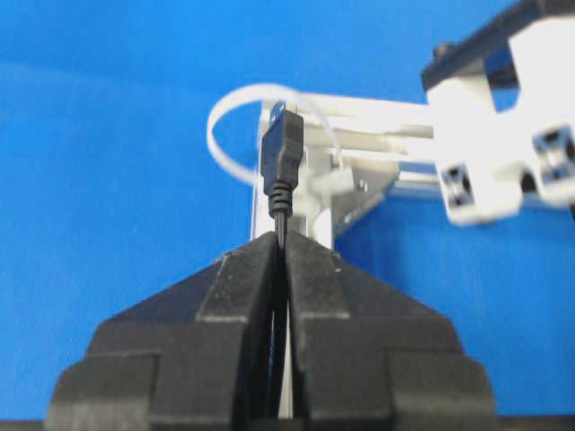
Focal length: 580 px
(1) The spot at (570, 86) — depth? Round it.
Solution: 10 centimeters
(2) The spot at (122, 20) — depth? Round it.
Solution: 31 centimeters
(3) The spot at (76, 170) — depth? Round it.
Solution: 26 centimeters
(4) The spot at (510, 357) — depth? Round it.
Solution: 23 centimeters
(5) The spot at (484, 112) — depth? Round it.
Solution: 13 centimeters
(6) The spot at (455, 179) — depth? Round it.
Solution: 13 centimeters
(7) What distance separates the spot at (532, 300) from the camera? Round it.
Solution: 25 centimeters
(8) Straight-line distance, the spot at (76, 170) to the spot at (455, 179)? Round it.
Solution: 18 centimeters
